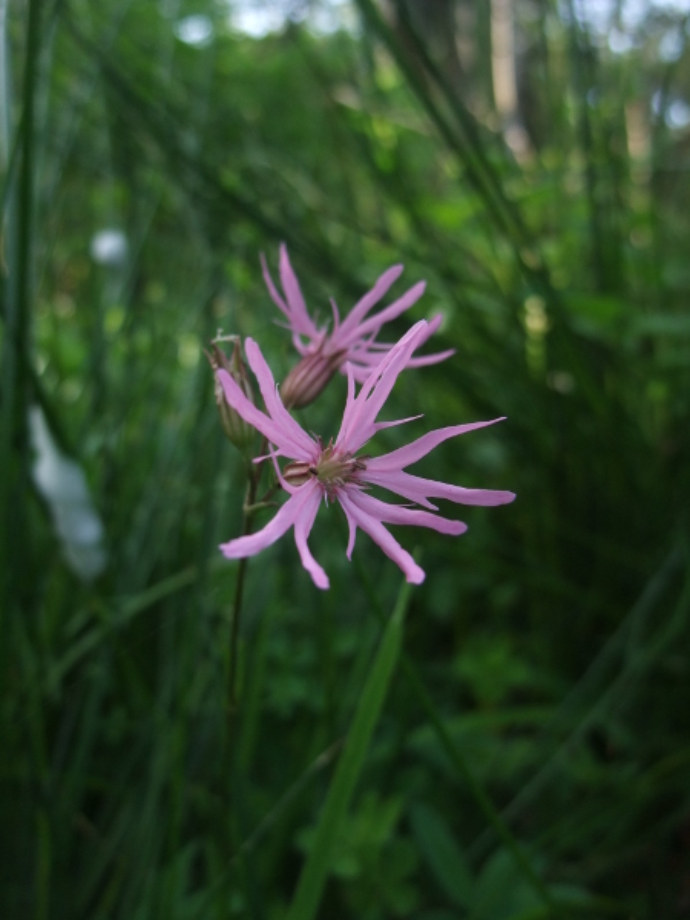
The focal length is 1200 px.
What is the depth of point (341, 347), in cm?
16.3
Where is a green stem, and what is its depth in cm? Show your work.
Location: (239, 598)
Edge pixels: (230, 718), (252, 469)
Size in the image = sqrt((252 - 230)**2 + (718 - 469)**2) = 250 px
Actual size ~ 3.0 cm
Distance from the camera = focal length * actual size / size in the image = 1200 * 3.0 / 250 = 14.4 cm
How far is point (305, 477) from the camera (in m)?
0.144
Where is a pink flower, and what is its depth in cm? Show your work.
Location: (350, 465)
Edge pixels: (227, 400), (506, 502)
Size in the image = sqrt((506 - 227)**2 + (502 - 400)**2) = 297 px
Actual size ~ 3.4 cm
Distance from the camera = focal length * actual size / size in the image = 1200 * 3.4 / 297 = 13.7 cm
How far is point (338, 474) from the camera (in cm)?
14.5
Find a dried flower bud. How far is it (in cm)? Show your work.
Location: (243, 382)
Edge pixels: (224, 336), (241, 450)
Size in the image = sqrt((241 - 224)**2 + (450 - 336)**2) = 115 px
Actual size ~ 1.4 cm
Distance from the camera = focal length * actual size / size in the image = 1200 * 1.4 / 115 = 14.6 cm
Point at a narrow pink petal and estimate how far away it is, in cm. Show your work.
Location: (433, 489)
Edge pixels: (362, 477), (511, 500)
Size in the image = sqrt((511 - 362)**2 + (500 - 477)**2) = 151 px
Actual size ~ 1.8 cm
Distance from the camera = focal length * actual size / size in the image = 1200 * 1.8 / 151 = 14.3 cm
